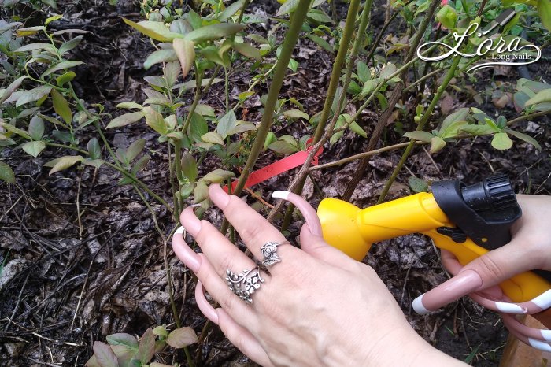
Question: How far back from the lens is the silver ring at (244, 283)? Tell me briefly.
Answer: The depth of the silver ring at (244, 283) is 35.9 centimeters.

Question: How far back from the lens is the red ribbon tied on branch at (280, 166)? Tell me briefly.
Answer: The depth of the red ribbon tied on branch at (280, 166) is 45.6 centimeters.

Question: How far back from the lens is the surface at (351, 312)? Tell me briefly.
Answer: The depth of the surface at (351, 312) is 34.1 centimeters.

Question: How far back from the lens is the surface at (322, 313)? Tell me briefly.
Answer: The depth of the surface at (322, 313) is 34.4 centimeters.

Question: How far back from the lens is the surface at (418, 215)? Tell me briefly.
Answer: The depth of the surface at (418, 215) is 42.3 centimeters.

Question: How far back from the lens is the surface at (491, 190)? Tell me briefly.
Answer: The depth of the surface at (491, 190) is 40.5 centimeters.

